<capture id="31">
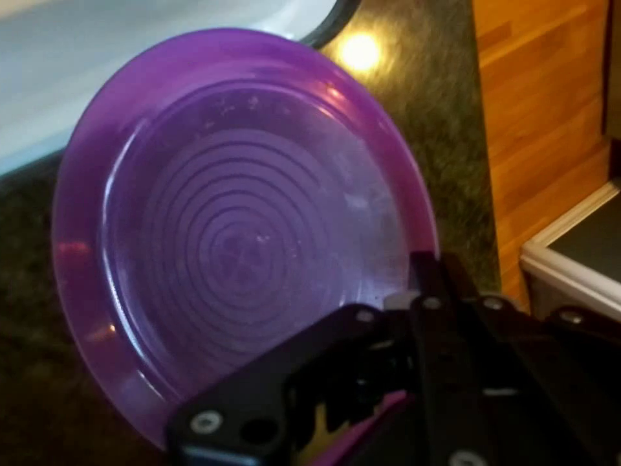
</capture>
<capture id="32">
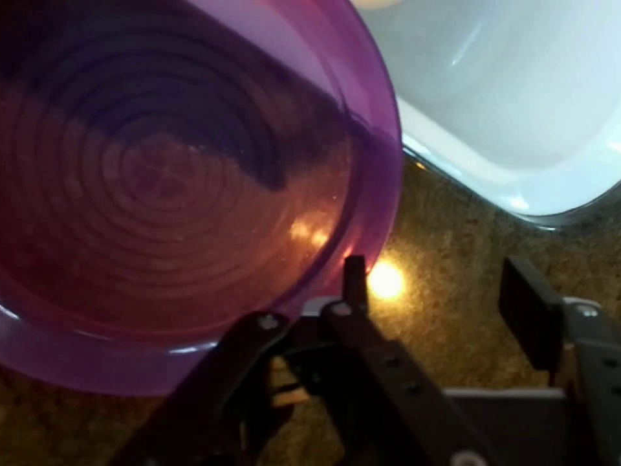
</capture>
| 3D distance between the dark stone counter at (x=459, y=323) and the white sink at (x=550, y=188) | 8.3 cm. |
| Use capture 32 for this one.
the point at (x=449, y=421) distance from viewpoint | 7.5 cm. |
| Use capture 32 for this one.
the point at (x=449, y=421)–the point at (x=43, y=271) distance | 16.0 cm. |
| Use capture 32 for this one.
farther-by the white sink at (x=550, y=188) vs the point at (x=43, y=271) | 5.3 cm. |
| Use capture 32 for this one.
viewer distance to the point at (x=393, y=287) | 21.9 cm. |
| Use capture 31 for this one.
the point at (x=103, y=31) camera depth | 30.2 cm. |
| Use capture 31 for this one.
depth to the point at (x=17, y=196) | 29.2 cm. |
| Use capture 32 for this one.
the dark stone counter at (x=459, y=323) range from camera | 23.3 cm. |
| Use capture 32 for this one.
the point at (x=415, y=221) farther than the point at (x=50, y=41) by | 4.5 cm. |
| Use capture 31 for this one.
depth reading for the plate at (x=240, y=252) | 20.2 cm. |
